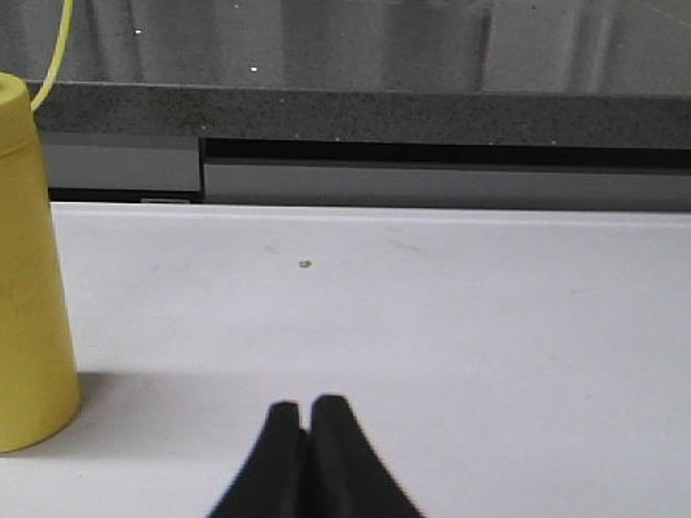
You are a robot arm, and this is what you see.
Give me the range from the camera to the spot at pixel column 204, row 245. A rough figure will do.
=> Approximately 0.53m
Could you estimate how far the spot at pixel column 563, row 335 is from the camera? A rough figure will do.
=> Approximately 0.45m
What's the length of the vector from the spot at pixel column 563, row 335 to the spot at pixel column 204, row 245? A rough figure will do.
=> Approximately 0.25m
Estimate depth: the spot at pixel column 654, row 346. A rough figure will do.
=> Approximately 0.45m
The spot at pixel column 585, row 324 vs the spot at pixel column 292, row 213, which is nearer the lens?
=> The spot at pixel column 585, row 324
